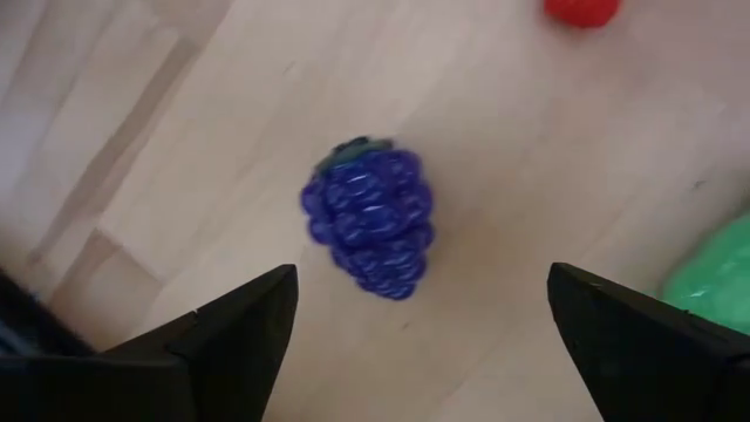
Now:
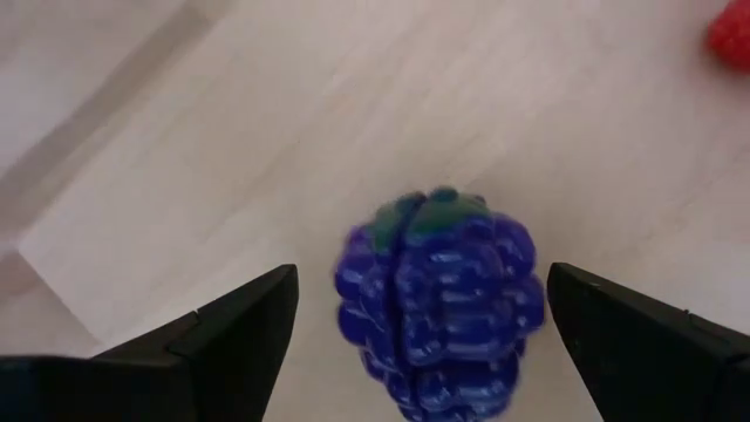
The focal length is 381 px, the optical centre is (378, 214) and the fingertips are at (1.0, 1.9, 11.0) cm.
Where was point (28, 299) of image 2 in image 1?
[109, 262]
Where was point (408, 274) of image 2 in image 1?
[335, 189]
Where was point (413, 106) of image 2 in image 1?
[352, 78]
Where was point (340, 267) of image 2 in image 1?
[301, 197]
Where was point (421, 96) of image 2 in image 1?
[358, 70]
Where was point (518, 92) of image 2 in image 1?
[422, 59]
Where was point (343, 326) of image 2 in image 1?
[315, 235]
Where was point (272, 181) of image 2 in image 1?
[261, 148]
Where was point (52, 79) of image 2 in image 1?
[98, 107]
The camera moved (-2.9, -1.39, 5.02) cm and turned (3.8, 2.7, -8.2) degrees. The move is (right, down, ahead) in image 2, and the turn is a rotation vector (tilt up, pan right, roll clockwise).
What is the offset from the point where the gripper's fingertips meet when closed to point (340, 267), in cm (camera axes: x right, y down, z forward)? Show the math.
Match in image 1: (301, 197)
Lens distortion: small
Corrected for the turn = (301, 197) rotated by (-3.8, -2.7, 8.2) degrees = (284, 210)
Parallax in y = 210 - 267 = -57 px
Pixels from centre = 210 - 214 = -4 px
Depth = (focal length * move down - pixels from centre * move ahead) / parallax = (381 * (-1.39) - (-4) * 5.02) / (-57) = (-529.59 - (-20.08)) / (-57) = -509.51 / (-57) = 8.9 cm
Right of the camera = (x - centre x) * depth / focal length = (340 - 378) * 8.9 / 381 = -0.9 cm
Down from the camera = (y - centre y) * depth / focal length = (267 - 214) * 8.9 / 381 = 1.2 cm
Offset = (right, down, depth) - fingertips = (-0.9, 1.2, 8.9) - (1.0, 1.9, 11.0) = (-1.9, -0.7, -2.1) cm
If I closed now, would that point be between the fingertips? maybe
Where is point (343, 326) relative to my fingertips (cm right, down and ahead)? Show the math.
Match in image 1: (315, 235)
Lens distortion: small
Corrected for the turn = (315, 235) rotated by (-3.8, -2.7, 8.2) degrees = (292, 250)
Parallax in y = 250 - 326 = -76 px
Pixels from centre = 250 - 214 = 36 px
Depth = (focal length * move down - pixels from centre * move ahead) / parallax = (381 * (-1.39) - 36 * 5.02) / (-76) = (-529.59 - 180.72) / (-76) = -710.31 / (-76) = 9.3 cm
Right of the camera = (x - centre x) * depth / focal length = (343 - 378) * 9.3 / 381 = -0.9 cm
Down from the camera = (y - centre y) * depth / focal length = (326 - 214) * 9.3 / 381 = 2.7 cm
Offset = (right, down, depth) - fingertips = (-0.9, 2.7, 9.3) - (1.0, 1.9, 11.0) = (-1.9, 0.8, -1.7) cm
If I closed now, would that point be between the fingertips? yes
